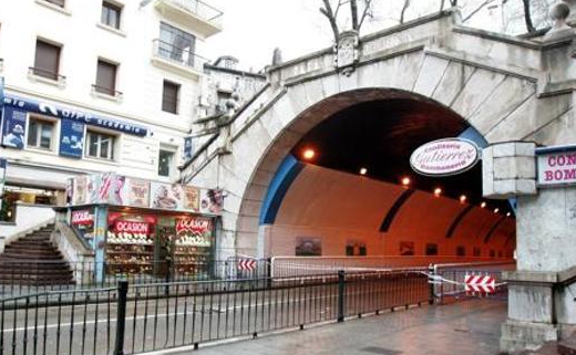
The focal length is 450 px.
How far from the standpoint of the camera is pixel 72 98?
868 inches

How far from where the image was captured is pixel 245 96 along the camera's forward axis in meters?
35.3

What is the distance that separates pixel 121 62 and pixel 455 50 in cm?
1828

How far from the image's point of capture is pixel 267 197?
19.0m

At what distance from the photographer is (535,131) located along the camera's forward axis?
10195 mm

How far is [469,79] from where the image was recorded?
11917 mm

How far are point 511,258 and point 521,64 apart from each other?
28.9 m

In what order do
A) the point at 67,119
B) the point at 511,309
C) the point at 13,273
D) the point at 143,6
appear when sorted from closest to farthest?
the point at 511,309, the point at 13,273, the point at 67,119, the point at 143,6

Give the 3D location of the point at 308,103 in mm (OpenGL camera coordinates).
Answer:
(722, 2631, -16264)

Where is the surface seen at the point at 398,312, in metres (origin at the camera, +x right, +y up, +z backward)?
(2.96, -3.64, -12.21)

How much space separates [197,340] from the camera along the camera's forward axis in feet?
27.1

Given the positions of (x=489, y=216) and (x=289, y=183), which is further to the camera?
(x=489, y=216)

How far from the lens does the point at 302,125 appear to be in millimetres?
17288

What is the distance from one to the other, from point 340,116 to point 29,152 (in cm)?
1412

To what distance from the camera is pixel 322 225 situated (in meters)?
21.1

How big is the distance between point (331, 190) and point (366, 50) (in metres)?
7.13

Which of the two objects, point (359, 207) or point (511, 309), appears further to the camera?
point (359, 207)

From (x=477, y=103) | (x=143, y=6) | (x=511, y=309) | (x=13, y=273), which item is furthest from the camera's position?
(x=143, y=6)

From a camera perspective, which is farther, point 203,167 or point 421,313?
point 203,167

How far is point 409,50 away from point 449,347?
8.61 meters

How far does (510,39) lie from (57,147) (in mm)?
19240

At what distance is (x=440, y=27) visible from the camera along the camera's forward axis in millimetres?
12838

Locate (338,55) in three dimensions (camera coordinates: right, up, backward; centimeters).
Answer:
(167, 405, -1532)
